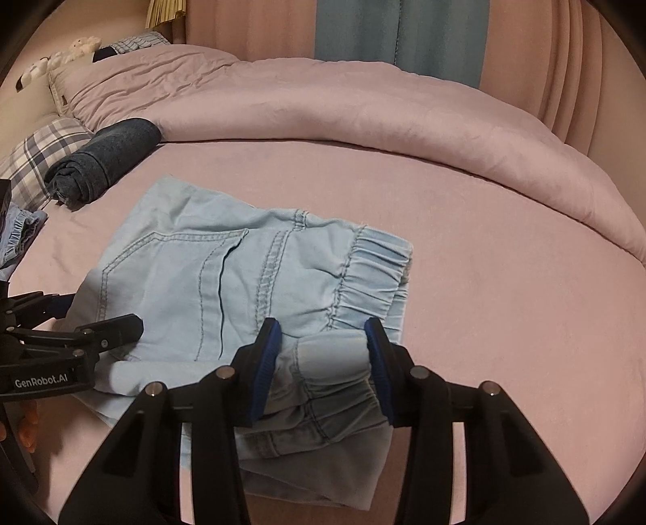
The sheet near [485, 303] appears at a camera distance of 16 centimeters.
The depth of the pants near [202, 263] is 14 centimeters.
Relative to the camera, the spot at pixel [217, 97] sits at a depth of 34 centimeters.
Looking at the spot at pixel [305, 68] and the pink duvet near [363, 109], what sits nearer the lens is the pink duvet near [363, 109].
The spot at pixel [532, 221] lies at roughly 24 centimeters from the camera.
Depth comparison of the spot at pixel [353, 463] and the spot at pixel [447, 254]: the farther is the spot at pixel [447, 254].
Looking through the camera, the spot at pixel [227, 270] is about 13 centimeters away.
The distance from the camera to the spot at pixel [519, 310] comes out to 15 centimeters.
